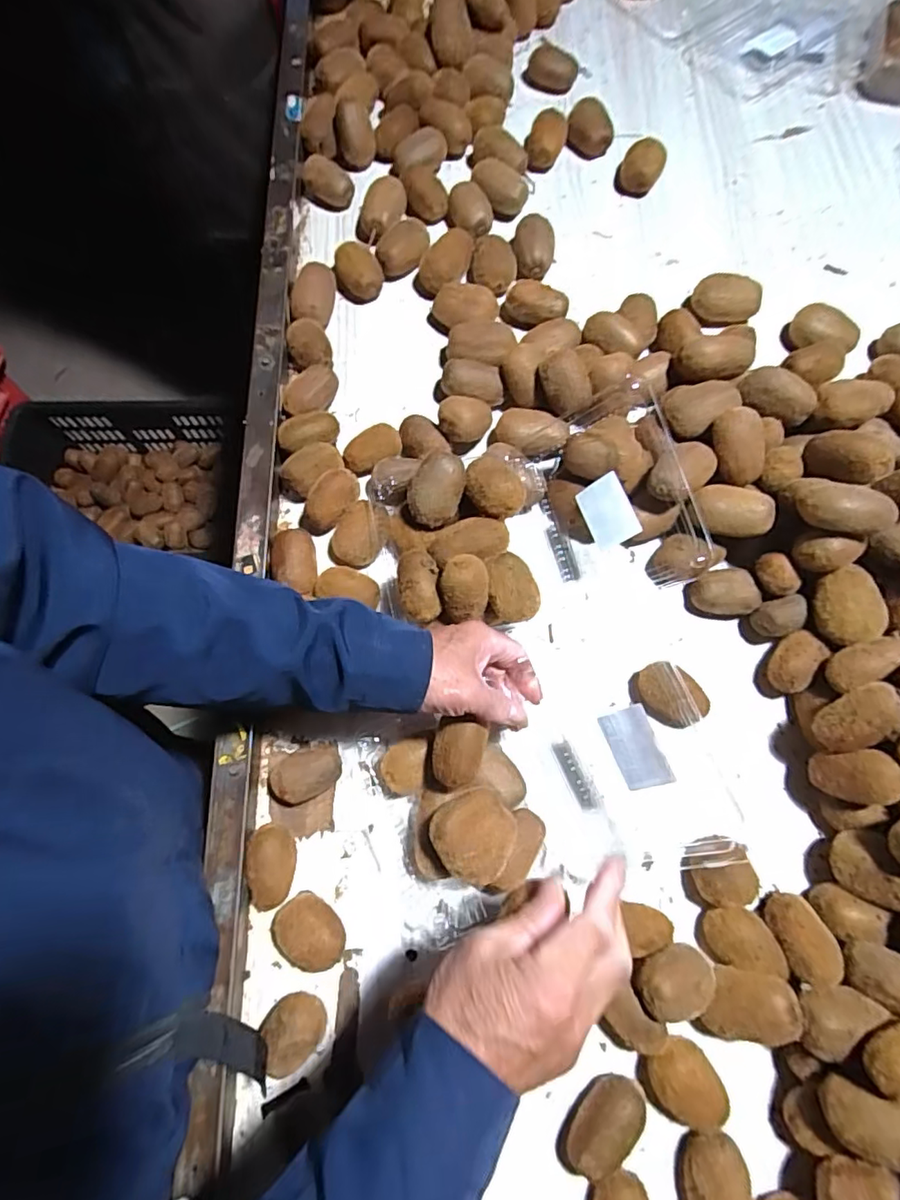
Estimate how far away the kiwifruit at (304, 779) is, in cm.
45.5
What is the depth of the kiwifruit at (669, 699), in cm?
49.4
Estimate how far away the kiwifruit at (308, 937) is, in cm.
42.6
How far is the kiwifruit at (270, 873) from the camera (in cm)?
43.5
